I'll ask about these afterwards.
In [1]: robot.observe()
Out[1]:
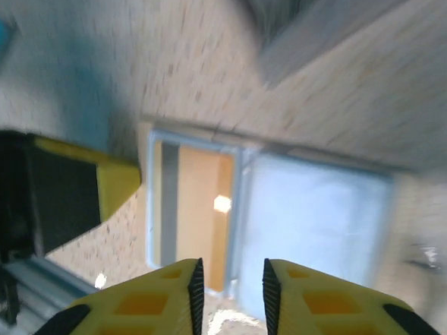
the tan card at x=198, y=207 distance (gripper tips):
0.09 m
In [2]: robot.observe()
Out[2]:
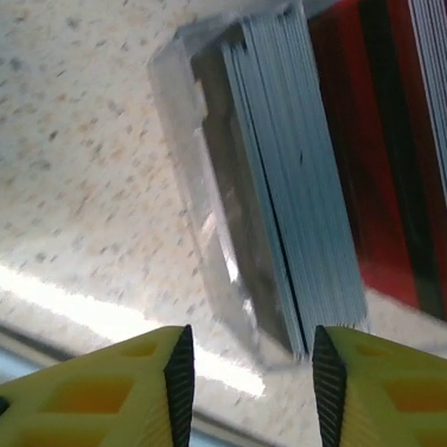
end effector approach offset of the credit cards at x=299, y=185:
0.04 m
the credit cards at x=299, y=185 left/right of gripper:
right
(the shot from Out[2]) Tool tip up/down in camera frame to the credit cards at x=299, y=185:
up
